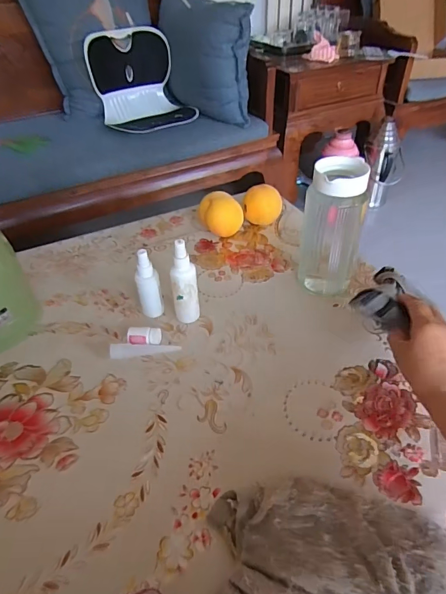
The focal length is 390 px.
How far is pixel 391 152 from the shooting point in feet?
5.61

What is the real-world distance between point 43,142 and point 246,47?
0.85 m

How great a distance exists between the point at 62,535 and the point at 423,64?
212.8 cm

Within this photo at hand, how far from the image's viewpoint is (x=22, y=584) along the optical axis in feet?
1.21

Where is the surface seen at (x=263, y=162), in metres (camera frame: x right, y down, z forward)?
(0.170, -0.569, 1.668)

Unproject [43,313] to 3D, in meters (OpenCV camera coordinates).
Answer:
(-0.288, 0.026, 0.633)

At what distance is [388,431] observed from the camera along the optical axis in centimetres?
47.0

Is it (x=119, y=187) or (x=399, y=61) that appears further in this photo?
(x=399, y=61)

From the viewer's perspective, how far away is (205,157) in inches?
59.84

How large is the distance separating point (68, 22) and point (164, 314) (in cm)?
136.7

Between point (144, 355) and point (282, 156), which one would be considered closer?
point (144, 355)

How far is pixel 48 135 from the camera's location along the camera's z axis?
5.121ft

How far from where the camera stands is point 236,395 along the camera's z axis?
50.8 cm

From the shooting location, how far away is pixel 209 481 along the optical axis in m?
0.43

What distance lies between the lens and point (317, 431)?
1.548 ft

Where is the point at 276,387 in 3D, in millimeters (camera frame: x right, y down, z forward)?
(71, 119, 515)

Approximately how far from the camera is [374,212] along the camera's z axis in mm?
1949

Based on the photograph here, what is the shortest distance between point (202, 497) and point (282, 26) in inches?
93.19

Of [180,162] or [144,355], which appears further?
[180,162]

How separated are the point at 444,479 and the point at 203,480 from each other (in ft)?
0.86

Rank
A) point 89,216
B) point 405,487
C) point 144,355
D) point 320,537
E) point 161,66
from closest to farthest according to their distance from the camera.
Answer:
point 320,537, point 405,487, point 144,355, point 89,216, point 161,66

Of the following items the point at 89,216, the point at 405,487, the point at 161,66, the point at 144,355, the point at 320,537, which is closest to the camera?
the point at 320,537

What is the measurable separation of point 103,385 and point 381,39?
6.114 feet
